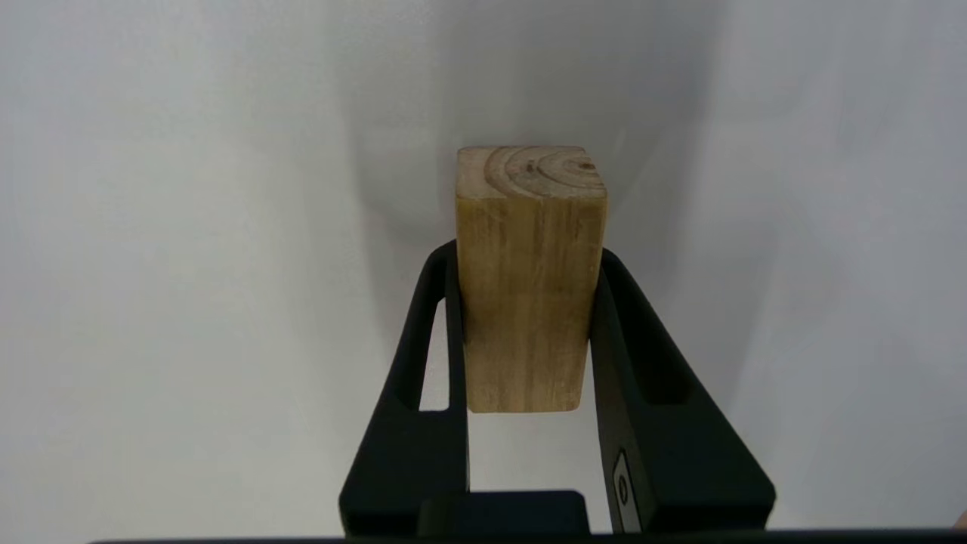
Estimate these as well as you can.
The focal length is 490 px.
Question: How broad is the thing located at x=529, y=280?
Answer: 2.9 cm

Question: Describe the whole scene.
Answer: A black two-fingered gripper reaches in from the bottom of the view, with a plain rectangular wooden block between its fingers. Behind it is a smooth, pale grey-white surface with soft shadows and no other objects standing on it.

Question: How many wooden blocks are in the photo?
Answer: There is one wooden block.

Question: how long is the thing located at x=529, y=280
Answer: 6.4 cm

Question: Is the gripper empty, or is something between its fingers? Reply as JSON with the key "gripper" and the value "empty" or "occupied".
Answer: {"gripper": "occupied"}

